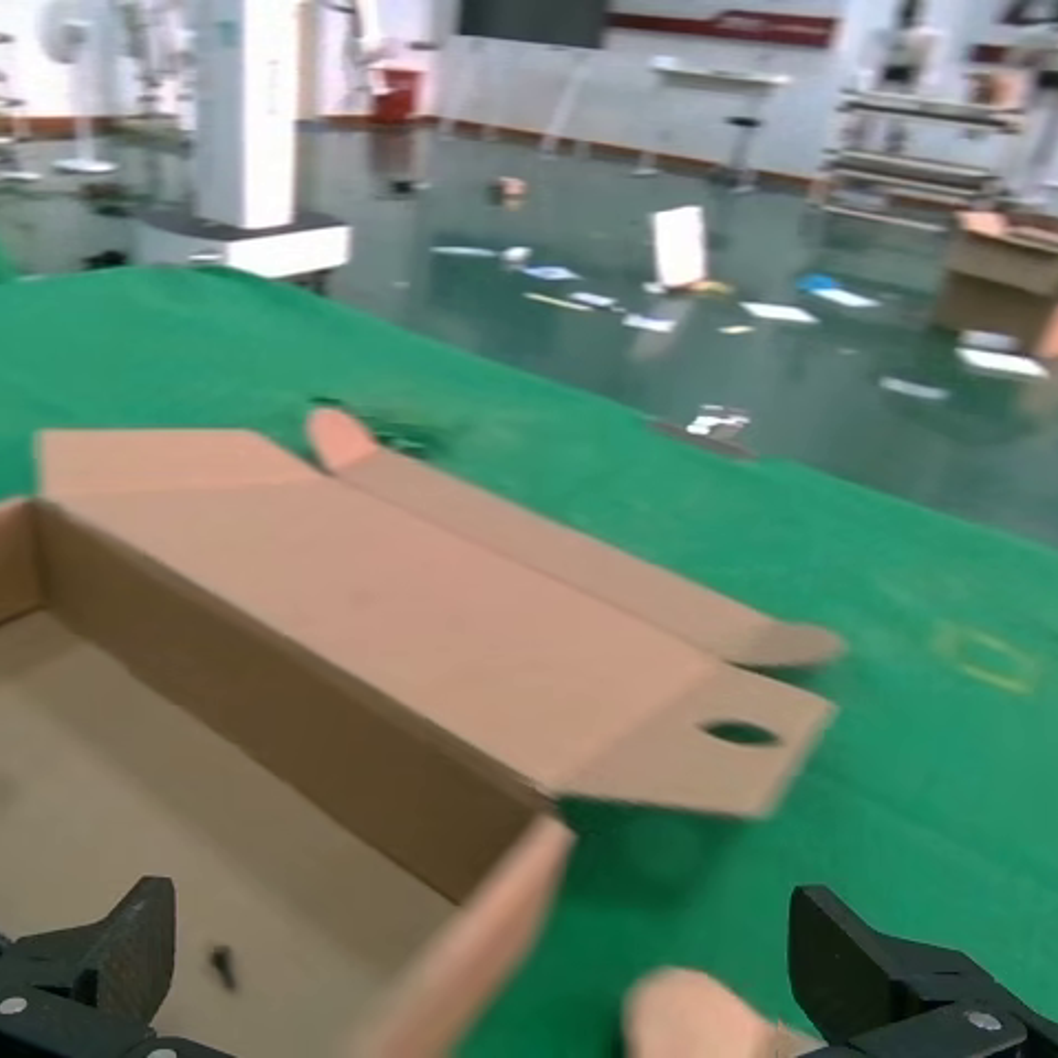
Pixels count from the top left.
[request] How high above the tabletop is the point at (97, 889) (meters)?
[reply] 0.000 m
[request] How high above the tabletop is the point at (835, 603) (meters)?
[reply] 0.000 m
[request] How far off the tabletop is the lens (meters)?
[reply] 0.221 m
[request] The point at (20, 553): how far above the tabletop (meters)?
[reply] 0.030 m
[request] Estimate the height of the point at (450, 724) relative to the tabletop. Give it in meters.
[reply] 0.052 m
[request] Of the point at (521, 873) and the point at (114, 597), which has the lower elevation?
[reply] The point at (114, 597)
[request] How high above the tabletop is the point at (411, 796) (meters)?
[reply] 0.026 m
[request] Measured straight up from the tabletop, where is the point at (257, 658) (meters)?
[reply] 0.040 m
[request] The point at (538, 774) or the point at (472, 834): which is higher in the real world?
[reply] The point at (538, 774)
